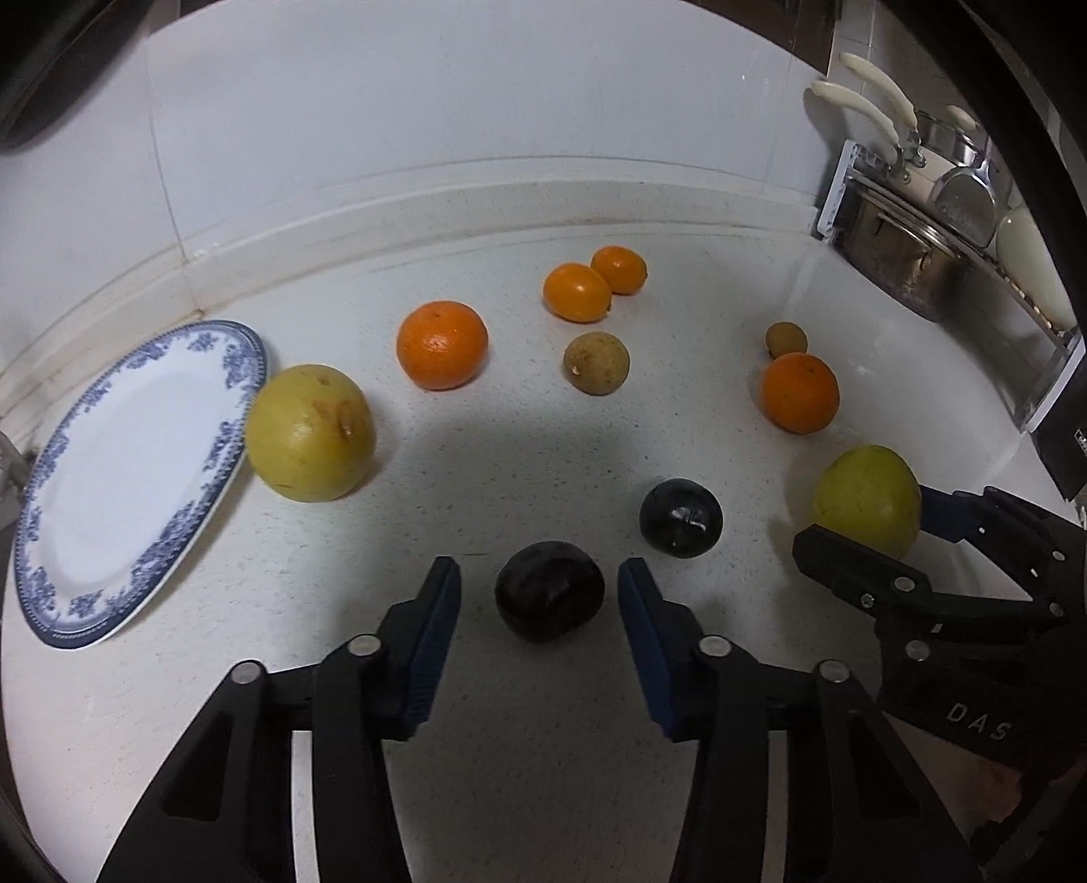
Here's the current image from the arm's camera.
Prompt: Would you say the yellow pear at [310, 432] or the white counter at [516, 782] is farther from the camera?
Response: yellow pear

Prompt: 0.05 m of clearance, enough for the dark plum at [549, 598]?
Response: Yes

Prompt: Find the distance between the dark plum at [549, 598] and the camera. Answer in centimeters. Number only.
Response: 10.4

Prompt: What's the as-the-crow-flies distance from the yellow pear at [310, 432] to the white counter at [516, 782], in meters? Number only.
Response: 0.118

